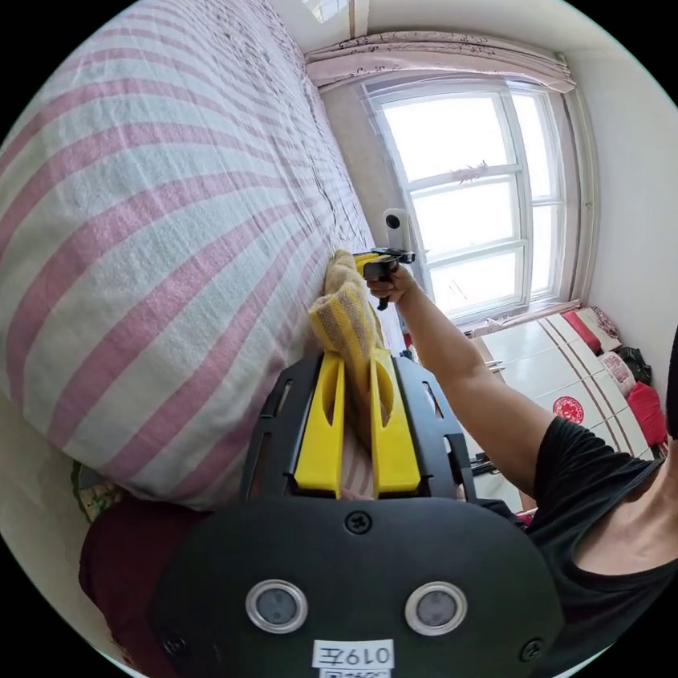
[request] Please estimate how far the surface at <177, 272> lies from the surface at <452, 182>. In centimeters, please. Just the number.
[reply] 305.4
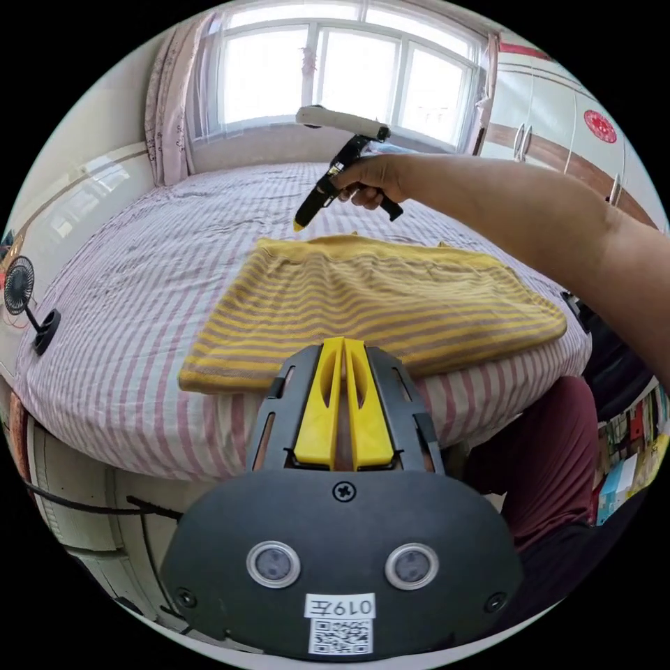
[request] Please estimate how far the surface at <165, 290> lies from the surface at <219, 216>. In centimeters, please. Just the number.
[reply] 45.4
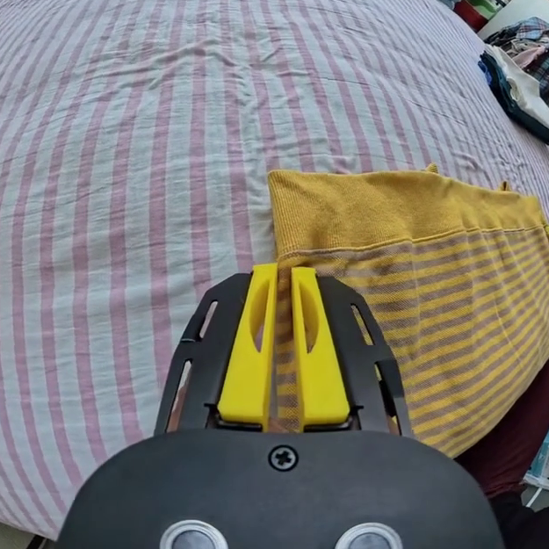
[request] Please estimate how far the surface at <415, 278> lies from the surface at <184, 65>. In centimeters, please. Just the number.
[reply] 42.0
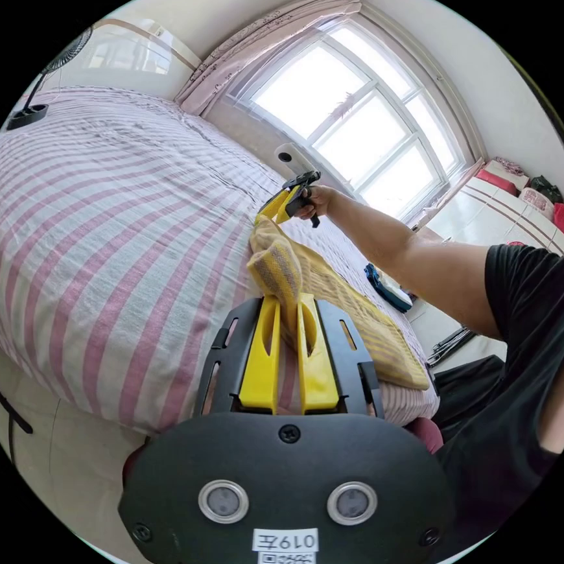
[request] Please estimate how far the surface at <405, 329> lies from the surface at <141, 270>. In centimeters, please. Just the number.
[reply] 130.4
